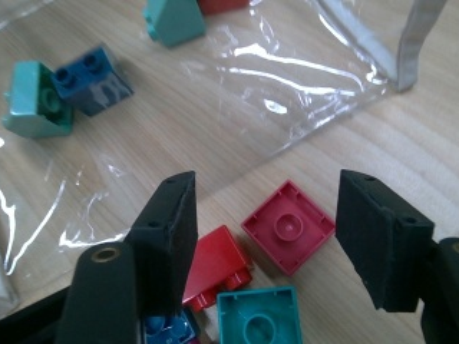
Question: Plotting raw top-origin pixel (x, y) centers on a standard y-up chart, which point sits nearer the chart's bottom, the crimson square brick at x=289, y=227 or the dark blue brick at x=92, y=79?
A) the dark blue brick
B) the crimson square brick
Answer: A)

Question: In a horizontally flipped copy of this photo, which side of the red brick at x=220, y=265 would the mint brick at x=32, y=101 be on: right or left?
A) right
B) left
Answer: A)

Question: Which way does the mint brick at x=32, y=101 travel if it's shoved outward, away from the photo's middle, right or left?
A) right
B) left
Answer: B)

Question: Would shifting the crimson square brick at x=289, y=227 a little to the right in the picture bring it closer to the dark blue brick at x=92, y=79 there?
A) no
B) yes
Answer: A)

